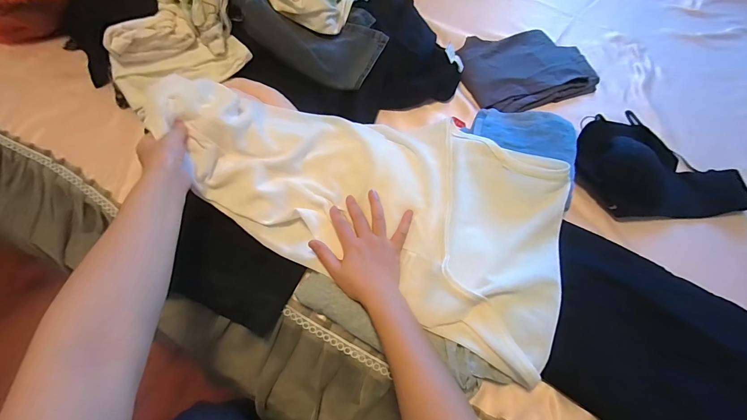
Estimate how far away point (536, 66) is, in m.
0.730
